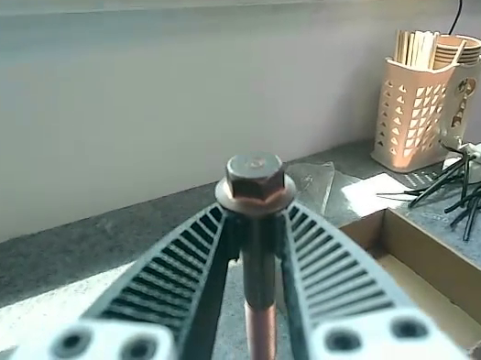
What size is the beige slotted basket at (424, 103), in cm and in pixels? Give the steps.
Actual size ≈ 20.2 cm
Edges: (416, 169), (440, 34)
Apparent size = √((440 - 416)² + (169 - 34)²) = 137 px
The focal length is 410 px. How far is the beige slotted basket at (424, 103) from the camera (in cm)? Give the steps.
Depth = focal length × actual size / apparent size = 410 × 20.2 / 137 = 60.5 cm
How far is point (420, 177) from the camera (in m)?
0.607
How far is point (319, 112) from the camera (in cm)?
63.4
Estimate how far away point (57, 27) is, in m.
0.402
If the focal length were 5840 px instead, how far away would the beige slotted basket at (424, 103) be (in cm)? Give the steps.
Depth = focal length × actual size / apparent size = 5840 × 20.2 / 137 = 861.1 cm
